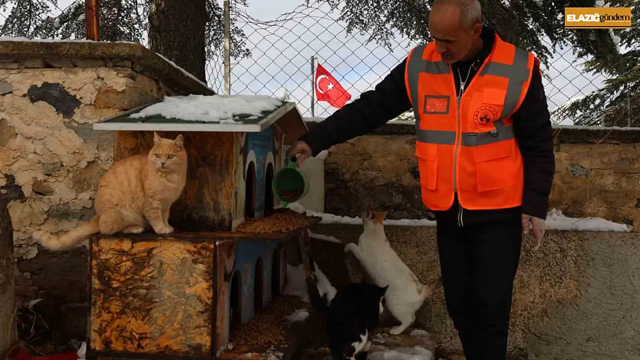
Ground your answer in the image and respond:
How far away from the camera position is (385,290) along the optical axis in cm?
304

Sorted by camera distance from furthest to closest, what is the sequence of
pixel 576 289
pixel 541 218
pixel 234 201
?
pixel 576 289
pixel 234 201
pixel 541 218

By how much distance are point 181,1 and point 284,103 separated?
6.63 ft

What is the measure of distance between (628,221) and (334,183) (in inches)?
84.0

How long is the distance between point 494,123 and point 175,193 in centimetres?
140

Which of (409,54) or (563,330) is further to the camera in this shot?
(563,330)

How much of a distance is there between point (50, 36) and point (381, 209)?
3664 mm

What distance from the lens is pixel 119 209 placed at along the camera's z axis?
239cm

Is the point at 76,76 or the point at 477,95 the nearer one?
the point at 477,95

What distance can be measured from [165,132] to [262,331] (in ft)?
3.72

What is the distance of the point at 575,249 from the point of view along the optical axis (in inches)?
142

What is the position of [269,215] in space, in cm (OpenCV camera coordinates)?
(-29, 21, 311)

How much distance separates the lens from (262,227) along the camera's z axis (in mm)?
2557

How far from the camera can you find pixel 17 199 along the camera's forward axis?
314 centimetres

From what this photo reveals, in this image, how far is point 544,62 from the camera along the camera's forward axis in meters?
4.36

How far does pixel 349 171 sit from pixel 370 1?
161 cm

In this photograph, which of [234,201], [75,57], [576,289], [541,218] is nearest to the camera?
[541,218]

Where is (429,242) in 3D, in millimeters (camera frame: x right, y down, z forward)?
(740, 422, 3670)

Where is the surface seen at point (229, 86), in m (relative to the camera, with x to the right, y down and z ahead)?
(-0.73, -0.76, 4.36)

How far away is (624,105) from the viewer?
4.80m

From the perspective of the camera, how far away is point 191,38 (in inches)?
175

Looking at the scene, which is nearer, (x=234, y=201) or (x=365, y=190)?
(x=234, y=201)

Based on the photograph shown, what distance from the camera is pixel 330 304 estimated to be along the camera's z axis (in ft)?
9.30
